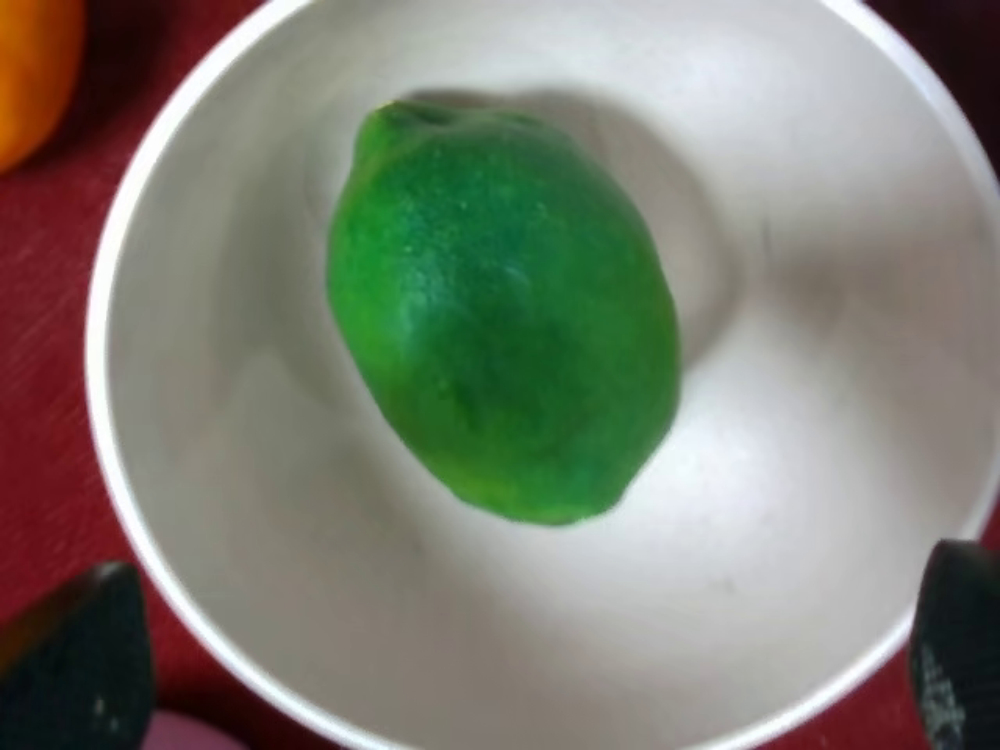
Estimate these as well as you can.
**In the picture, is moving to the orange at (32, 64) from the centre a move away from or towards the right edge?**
away from

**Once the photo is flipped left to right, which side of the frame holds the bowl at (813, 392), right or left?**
left

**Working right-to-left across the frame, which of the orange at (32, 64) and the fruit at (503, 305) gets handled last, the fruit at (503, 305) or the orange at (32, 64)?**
the orange

